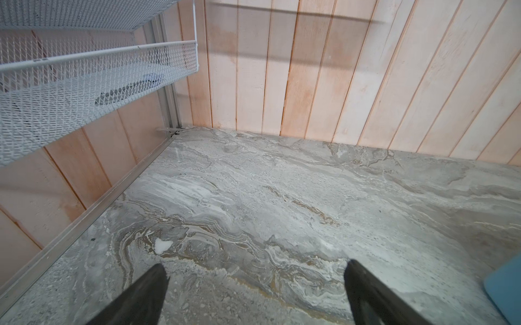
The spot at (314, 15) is 0.22m above the floor.
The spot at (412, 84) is 0.13m above the floor.
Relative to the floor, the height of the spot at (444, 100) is 0.10m.
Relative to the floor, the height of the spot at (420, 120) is 0.06m.
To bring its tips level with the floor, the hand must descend 0.11m.
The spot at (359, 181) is 0.00m above the floor.
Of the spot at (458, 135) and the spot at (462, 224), the spot at (462, 224) is lower.
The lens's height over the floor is 0.21m.
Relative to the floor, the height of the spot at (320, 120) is 0.03m.
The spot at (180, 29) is 0.19m above the floor.
